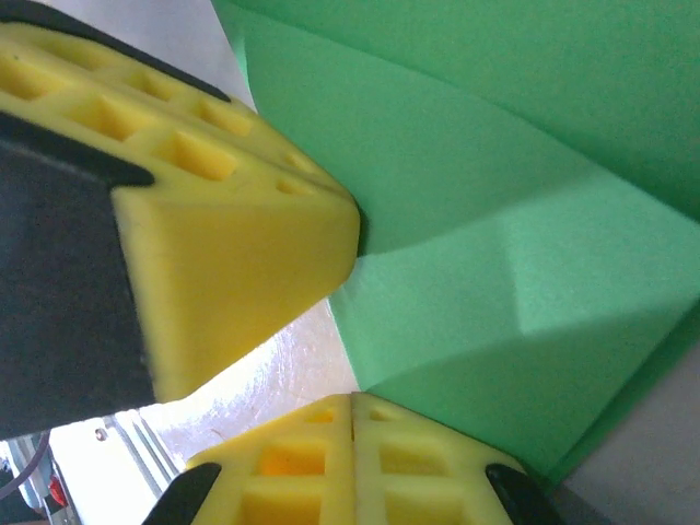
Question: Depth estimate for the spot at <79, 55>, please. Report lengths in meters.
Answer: 0.072

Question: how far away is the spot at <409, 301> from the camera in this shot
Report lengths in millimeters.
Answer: 75

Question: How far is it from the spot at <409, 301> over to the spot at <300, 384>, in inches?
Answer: 1.9

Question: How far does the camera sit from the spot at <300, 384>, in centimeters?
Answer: 10.9

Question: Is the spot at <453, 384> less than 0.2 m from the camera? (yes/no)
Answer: Yes

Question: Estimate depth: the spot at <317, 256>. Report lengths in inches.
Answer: 2.8

